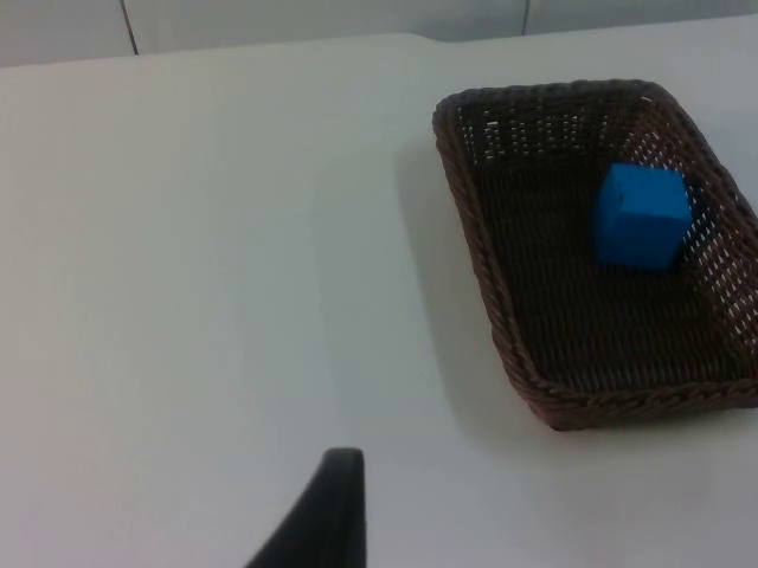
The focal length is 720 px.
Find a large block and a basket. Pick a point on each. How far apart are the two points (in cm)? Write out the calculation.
Large block: pixel (640, 215), depth ≈ 48.5 cm
Basket: pixel (474, 253), depth ≈ 45.6 cm
Difference in the image plane ≈ 11.6 cm
Depth difference = 48.5 − 45.6 = 2.9 cm
Total distance = √(difference in the image plane² + depth difference²) = √(11.6² + 2.9²) = 12.0 cm
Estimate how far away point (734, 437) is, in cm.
45.0
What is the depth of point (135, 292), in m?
0.517
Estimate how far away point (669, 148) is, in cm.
55.2
